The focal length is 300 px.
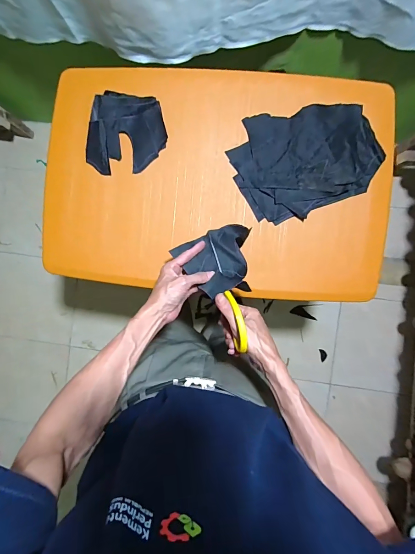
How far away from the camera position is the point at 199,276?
545 millimetres

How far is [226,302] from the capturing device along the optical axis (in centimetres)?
50.4

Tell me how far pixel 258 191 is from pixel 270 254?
0.455 ft

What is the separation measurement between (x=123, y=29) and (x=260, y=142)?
0.407 metres

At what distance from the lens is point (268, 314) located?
1423mm

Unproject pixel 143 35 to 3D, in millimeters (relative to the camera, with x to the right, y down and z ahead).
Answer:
(-147, -555, 670)

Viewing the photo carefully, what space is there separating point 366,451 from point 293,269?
1.243 metres

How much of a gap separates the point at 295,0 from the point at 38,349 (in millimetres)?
1741

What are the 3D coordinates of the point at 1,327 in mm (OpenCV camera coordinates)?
(-1069, 257, 1514)

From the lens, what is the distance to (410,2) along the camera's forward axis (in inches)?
24.45

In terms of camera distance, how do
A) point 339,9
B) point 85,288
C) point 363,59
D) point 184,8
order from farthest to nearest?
point 85,288, point 363,59, point 339,9, point 184,8

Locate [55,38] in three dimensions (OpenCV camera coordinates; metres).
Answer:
(-0.404, -0.632, 0.761)

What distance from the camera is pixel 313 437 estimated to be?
44.0 cm

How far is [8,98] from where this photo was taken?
125.4 cm

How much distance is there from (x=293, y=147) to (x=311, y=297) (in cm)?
32.6

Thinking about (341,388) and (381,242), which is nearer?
(381,242)

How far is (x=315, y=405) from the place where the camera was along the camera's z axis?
1.447m

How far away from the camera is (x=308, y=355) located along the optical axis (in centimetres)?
143.5

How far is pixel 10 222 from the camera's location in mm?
1478

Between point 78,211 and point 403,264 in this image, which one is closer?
point 78,211

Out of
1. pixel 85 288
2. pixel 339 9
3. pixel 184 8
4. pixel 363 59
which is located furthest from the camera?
pixel 85 288

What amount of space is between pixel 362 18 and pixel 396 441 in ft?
5.418

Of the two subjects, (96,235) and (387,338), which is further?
(387,338)
